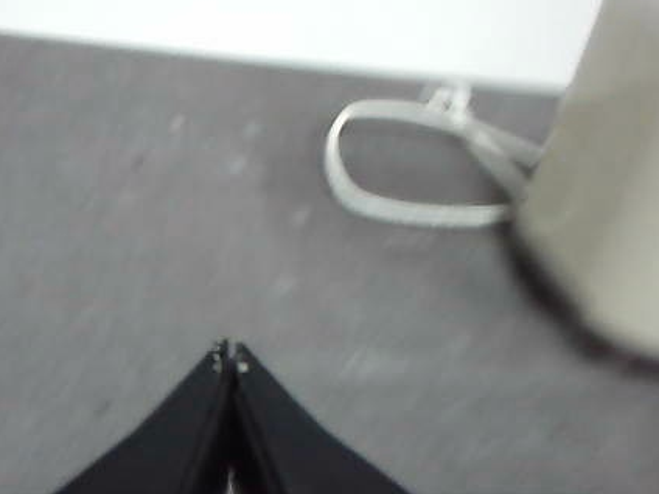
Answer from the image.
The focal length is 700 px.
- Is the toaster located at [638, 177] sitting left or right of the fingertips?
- right
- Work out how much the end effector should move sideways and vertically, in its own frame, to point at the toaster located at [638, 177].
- right 20.6 cm and down 3.1 cm
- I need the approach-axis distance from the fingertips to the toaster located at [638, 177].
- 22.8 cm
